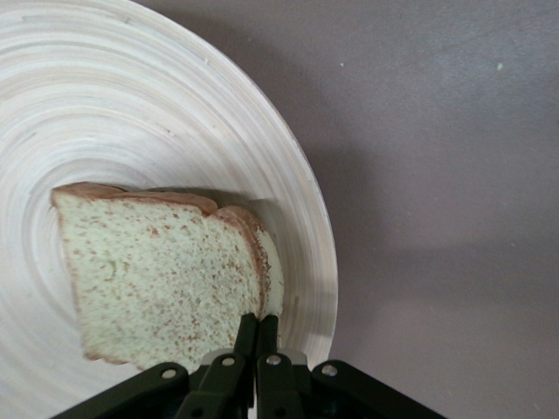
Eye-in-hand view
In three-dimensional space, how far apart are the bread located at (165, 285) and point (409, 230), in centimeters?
13.6 centimeters
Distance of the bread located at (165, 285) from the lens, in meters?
0.179 meters
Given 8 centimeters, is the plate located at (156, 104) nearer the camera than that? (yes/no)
No
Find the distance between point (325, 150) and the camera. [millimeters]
187 millimeters
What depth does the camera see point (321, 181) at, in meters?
0.191 meters
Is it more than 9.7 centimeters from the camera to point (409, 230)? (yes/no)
Yes
